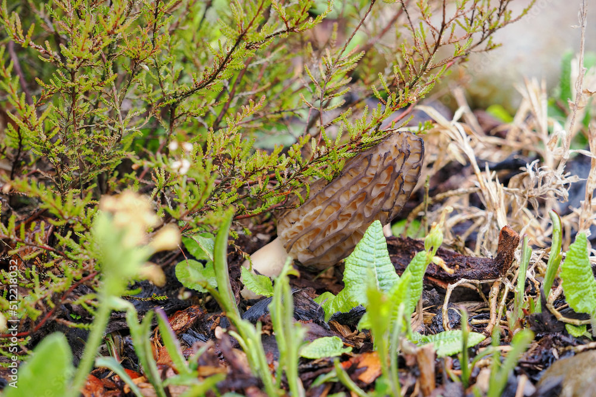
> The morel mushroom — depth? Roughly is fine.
25 cm.
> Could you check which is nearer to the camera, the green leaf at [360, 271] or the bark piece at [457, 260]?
The green leaf.
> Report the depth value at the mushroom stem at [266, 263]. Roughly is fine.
27 cm.
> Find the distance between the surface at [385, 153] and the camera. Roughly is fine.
24 cm.
